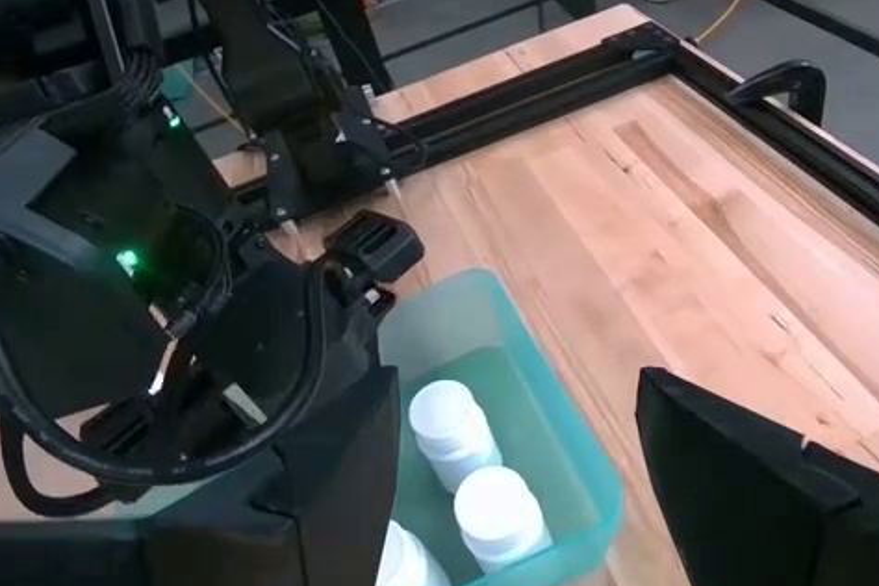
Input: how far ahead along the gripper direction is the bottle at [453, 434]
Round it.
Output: Close to 16 cm.
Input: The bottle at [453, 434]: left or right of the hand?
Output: Looks like left.
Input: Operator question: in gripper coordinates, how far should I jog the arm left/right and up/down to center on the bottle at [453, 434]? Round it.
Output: The gripper should go 2 cm left and 12 cm down.
